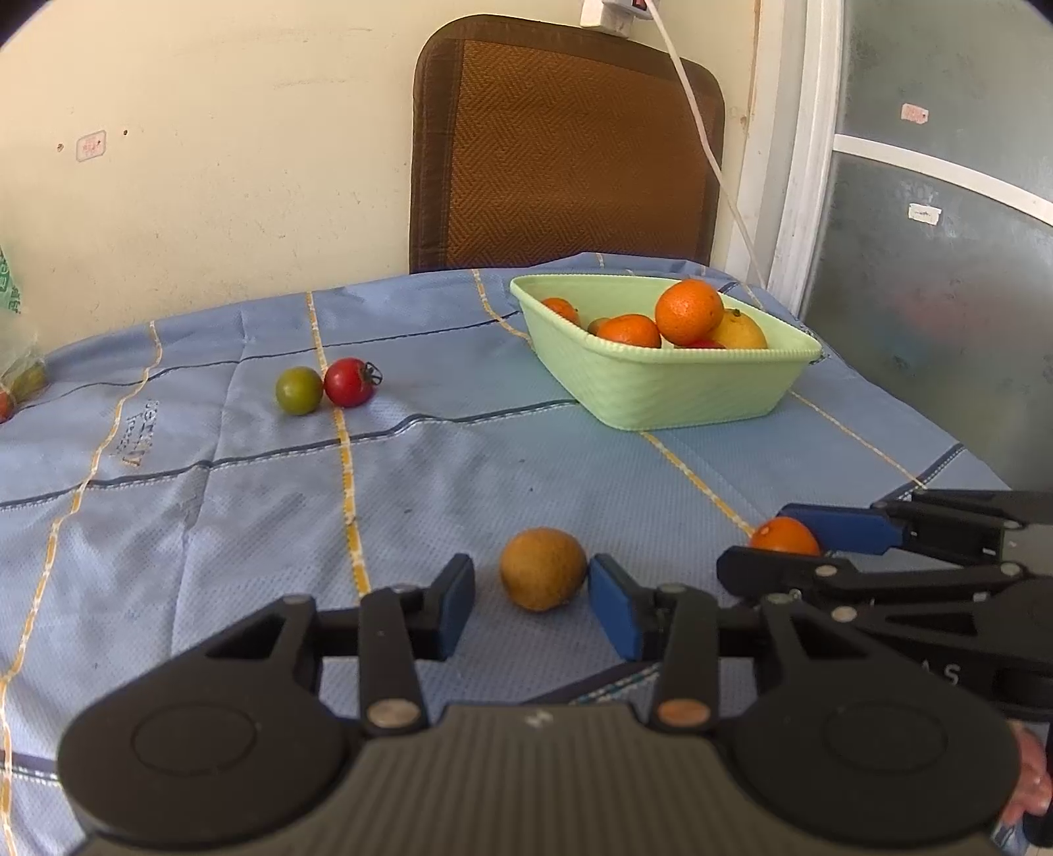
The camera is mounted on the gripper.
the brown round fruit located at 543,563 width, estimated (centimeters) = 2.7
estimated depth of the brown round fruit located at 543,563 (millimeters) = 147
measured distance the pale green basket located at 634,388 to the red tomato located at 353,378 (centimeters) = 15.0
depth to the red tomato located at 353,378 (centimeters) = 25.3
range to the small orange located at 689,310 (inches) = 9.8
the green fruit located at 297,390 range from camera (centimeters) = 24.3
